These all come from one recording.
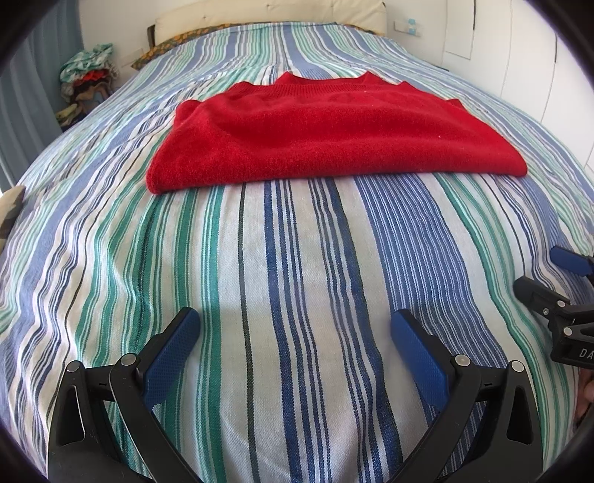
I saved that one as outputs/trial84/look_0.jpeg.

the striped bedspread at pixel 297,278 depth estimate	10.2 cm
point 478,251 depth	10.3 cm
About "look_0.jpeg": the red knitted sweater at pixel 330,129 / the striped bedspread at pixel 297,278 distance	11.6 cm
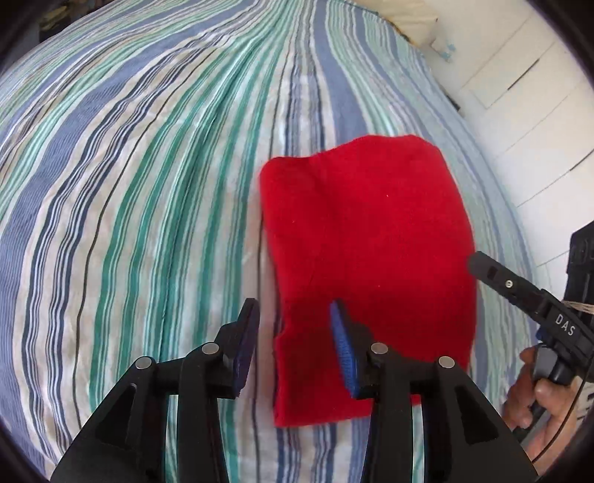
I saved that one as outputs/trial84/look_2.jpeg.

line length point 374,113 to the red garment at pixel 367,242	24.8 cm
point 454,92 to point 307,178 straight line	207.6 cm
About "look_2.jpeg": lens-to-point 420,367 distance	6.7 cm
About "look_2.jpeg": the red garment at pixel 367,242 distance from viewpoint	17.3 cm
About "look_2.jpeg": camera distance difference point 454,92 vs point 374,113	92.0 cm
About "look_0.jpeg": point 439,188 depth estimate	13.4 cm
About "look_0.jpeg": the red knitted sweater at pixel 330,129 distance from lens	15.3 cm
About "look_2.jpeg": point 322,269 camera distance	15.5 cm
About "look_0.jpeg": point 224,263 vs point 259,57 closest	Point 224,263
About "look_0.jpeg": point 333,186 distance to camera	13.6 cm
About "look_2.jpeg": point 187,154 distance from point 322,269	13.9 cm
